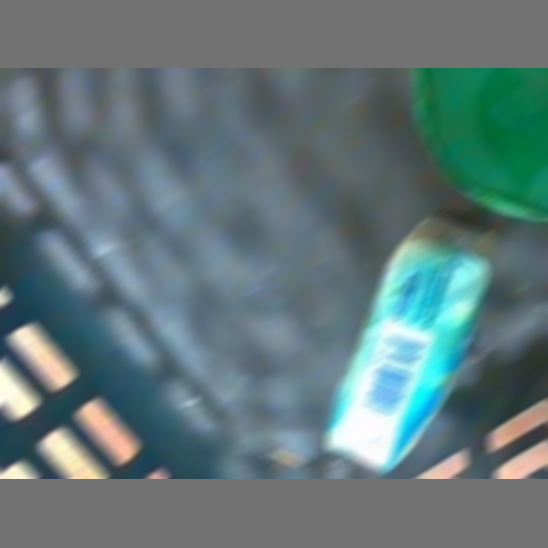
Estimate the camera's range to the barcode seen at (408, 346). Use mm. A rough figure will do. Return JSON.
{"value_mm": 223}
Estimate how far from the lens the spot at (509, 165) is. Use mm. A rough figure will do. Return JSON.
{"value_mm": 176}
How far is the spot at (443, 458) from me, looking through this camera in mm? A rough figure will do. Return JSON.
{"value_mm": 265}
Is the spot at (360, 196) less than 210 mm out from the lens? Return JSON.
{"value": false}
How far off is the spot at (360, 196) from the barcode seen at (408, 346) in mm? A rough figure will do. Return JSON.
{"value_mm": 67}
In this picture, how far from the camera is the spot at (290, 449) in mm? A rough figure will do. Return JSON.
{"value_mm": 298}
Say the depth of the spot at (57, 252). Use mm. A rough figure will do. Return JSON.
{"value_mm": 300}
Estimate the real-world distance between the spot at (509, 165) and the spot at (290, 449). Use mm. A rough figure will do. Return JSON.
{"value_mm": 162}
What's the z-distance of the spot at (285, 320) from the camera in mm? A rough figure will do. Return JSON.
{"value_mm": 286}
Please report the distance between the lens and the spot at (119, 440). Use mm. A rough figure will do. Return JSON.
{"value_mm": 289}
